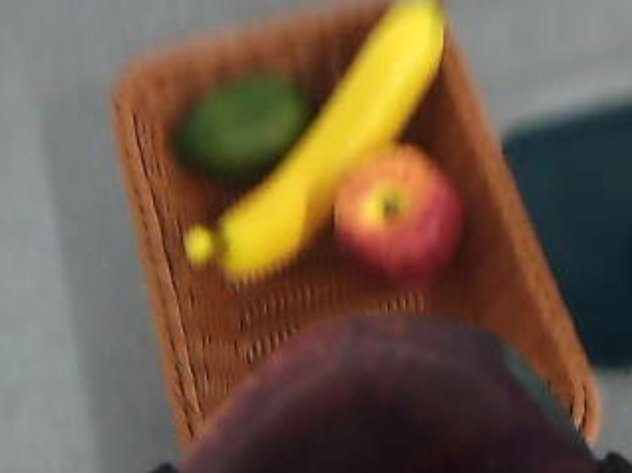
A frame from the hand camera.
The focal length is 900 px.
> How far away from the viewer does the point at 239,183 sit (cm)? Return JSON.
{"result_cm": 53.7}
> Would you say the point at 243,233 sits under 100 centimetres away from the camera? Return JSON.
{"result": true}
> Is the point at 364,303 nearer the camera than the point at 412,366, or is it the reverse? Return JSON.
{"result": "point at 412,366"}
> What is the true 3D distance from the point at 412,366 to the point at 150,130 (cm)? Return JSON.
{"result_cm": 43.9}
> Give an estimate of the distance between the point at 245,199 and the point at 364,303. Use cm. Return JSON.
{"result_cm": 9.8}
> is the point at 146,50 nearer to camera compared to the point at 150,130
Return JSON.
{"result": false}
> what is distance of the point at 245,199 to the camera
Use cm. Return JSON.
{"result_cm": 54.0}
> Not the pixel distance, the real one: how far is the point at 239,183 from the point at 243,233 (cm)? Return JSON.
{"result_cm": 7.7}
